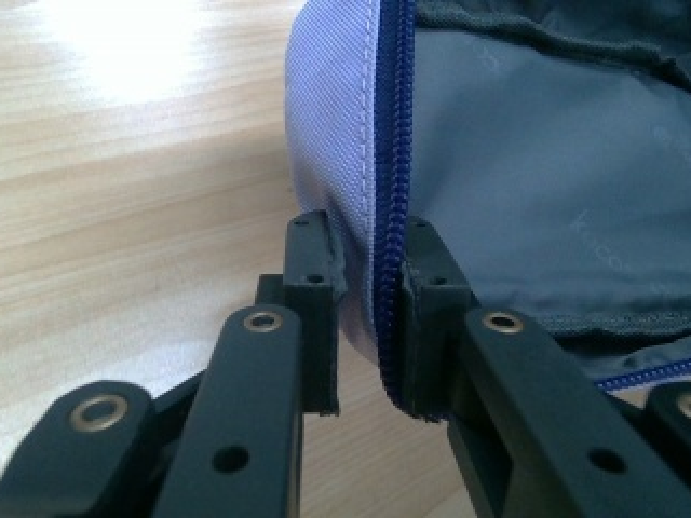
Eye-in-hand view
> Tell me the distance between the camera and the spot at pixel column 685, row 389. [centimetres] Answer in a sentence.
The camera is 6.2cm from the spot at pixel column 685, row 389.
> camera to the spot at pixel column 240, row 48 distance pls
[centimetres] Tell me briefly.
29.1cm or so.
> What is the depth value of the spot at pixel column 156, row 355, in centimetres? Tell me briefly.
It's about 18.4cm away.
